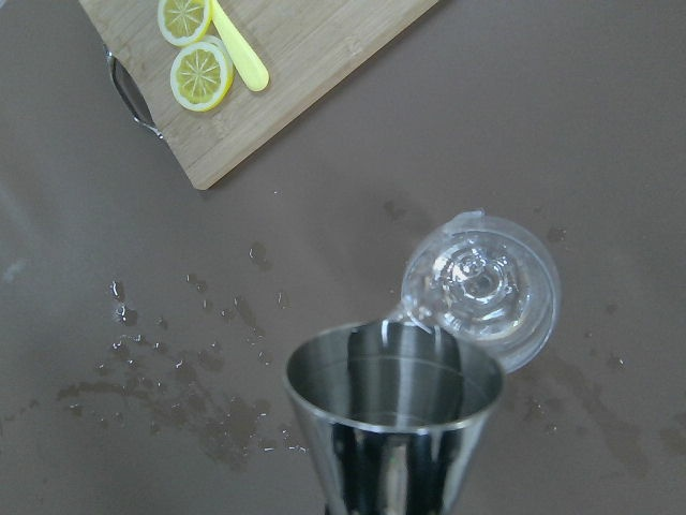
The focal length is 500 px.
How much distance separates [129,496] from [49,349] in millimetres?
176

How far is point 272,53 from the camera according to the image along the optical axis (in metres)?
0.420

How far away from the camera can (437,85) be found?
39.7cm

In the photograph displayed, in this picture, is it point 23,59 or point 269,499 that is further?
point 23,59

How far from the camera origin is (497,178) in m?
0.387

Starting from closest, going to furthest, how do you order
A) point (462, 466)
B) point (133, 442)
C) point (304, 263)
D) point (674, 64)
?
1. point (462, 466)
2. point (674, 64)
3. point (304, 263)
4. point (133, 442)

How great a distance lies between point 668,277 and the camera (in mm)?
356

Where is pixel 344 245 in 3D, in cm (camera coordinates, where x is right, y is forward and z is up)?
(0.1, 42.8, 1.3)

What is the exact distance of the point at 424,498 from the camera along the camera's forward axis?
0.200 metres

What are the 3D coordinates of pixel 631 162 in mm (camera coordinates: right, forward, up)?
(208, 359, 71)

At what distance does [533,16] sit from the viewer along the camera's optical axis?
374 mm

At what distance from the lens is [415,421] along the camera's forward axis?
237 mm

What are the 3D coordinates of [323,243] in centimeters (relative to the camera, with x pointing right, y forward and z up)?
(-1.8, 43.4, 1.5)

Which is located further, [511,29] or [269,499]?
[269,499]

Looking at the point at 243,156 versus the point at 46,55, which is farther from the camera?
the point at 46,55

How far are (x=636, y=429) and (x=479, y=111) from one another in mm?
267

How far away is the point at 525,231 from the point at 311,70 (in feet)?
0.708

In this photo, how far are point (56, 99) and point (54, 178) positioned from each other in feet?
0.266

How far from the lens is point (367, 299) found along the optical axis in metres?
0.425

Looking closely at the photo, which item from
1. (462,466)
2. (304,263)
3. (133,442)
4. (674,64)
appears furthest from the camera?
(133,442)

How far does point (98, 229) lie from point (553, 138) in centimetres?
43.1

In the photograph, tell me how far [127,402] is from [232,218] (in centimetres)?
22.3

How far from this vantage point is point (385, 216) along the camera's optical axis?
416 millimetres
